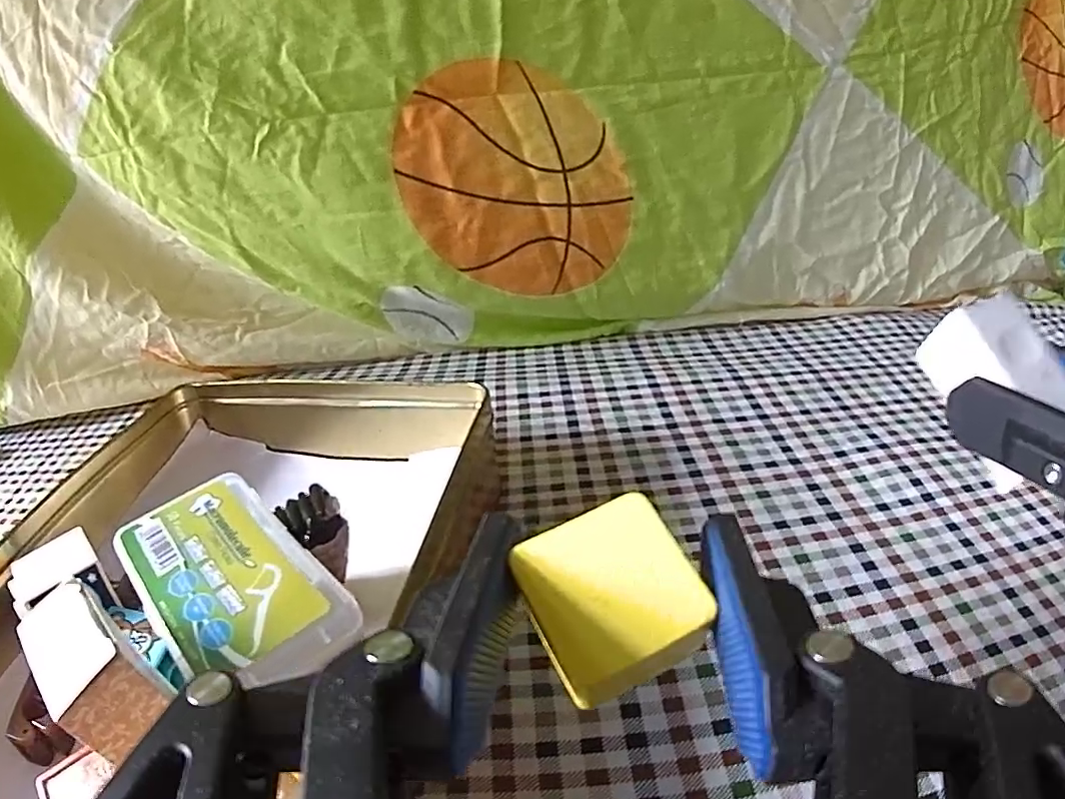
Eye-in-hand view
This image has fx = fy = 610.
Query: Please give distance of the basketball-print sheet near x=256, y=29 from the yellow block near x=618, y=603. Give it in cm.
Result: Around 37.7 centimetres.
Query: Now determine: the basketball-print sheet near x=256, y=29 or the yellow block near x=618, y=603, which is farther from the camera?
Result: The basketball-print sheet.
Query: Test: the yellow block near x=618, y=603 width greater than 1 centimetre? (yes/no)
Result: Yes.
